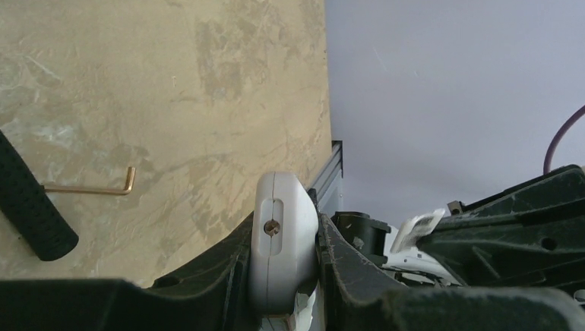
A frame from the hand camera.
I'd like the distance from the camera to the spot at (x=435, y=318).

About 3.0 cm.

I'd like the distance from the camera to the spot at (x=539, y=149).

About 62.9 cm.

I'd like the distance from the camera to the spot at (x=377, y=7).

About 62.7 cm.

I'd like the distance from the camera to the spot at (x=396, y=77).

About 66.9 cm.

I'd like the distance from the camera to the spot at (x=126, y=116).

About 24.5 cm.

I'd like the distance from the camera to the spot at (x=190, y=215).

About 31.8 cm.

